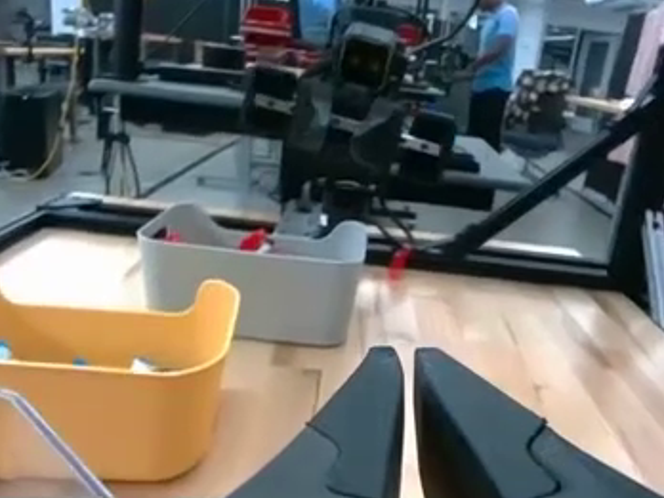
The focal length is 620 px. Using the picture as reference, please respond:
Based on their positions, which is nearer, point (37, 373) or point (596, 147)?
point (37, 373)

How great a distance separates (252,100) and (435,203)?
61.1cm

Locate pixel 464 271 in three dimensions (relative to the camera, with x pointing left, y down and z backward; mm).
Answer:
(-167, 29, -773)

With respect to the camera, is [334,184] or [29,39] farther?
[29,39]

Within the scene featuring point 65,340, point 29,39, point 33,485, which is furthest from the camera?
point 29,39

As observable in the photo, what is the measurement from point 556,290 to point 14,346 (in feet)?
1.917

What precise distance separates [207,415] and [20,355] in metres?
0.175

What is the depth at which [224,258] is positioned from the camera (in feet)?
1.671

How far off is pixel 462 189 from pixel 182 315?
0.763m

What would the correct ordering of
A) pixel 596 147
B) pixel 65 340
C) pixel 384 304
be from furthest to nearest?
pixel 596 147 > pixel 384 304 > pixel 65 340

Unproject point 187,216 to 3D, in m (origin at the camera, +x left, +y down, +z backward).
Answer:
(0.144, -0.032, -0.628)

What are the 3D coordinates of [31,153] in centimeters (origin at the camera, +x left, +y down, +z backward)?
(193.6, -61.3, -405.3)

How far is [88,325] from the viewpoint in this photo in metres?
0.444

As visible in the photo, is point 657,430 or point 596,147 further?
point 596,147

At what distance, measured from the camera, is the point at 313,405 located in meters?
0.443

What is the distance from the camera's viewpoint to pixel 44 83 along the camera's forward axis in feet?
13.846

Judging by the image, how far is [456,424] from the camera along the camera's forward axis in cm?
7.5

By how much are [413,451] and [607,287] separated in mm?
484

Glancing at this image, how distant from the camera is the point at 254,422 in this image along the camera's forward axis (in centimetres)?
41.5

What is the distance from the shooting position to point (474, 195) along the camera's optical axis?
43.81 inches

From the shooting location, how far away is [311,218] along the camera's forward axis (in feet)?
2.539

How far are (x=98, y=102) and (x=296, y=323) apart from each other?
2.629 ft

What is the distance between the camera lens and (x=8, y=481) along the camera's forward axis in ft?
1.113
